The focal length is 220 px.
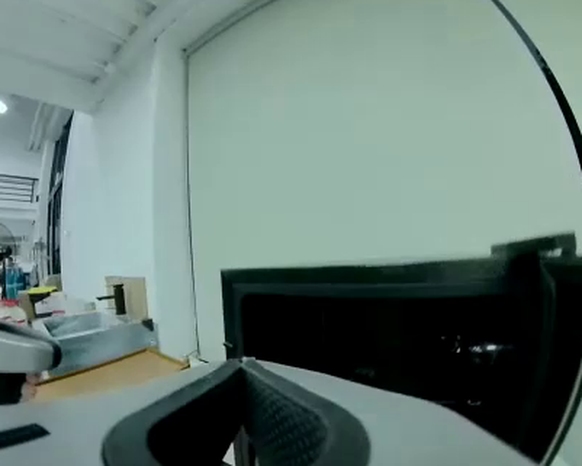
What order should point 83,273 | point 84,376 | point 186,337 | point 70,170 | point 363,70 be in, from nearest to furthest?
point 84,376, point 363,70, point 186,337, point 83,273, point 70,170

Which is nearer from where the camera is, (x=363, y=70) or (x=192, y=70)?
(x=363, y=70)

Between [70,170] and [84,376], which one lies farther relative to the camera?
[70,170]

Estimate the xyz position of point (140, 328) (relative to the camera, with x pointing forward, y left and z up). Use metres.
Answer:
(0.787, 0.679, -0.440)

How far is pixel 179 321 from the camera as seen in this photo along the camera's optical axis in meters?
0.981

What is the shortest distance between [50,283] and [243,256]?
3.323 metres

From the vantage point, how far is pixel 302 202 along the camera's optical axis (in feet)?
2.910

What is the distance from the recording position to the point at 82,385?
422 mm

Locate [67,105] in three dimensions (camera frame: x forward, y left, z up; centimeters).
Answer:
(126.7, 201.7, 132.6)

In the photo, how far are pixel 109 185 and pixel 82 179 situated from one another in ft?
2.655

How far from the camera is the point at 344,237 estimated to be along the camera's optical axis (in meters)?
0.811

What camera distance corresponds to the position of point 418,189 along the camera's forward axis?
71.3cm

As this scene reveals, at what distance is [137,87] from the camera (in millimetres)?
1162

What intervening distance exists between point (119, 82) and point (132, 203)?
1.307 metres

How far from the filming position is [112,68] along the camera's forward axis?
4.229ft

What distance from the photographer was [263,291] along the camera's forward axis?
273mm

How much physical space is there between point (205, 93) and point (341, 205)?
1.078 metres

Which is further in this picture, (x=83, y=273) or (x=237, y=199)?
(x=83, y=273)

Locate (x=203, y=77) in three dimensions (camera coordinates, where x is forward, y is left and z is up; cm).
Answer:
(118.8, 50.4, 101.6)

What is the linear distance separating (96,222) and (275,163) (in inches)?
56.77

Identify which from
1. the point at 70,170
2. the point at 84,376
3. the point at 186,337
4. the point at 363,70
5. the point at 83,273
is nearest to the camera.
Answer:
the point at 84,376

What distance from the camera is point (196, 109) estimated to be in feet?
3.881

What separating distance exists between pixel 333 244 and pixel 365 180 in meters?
0.256
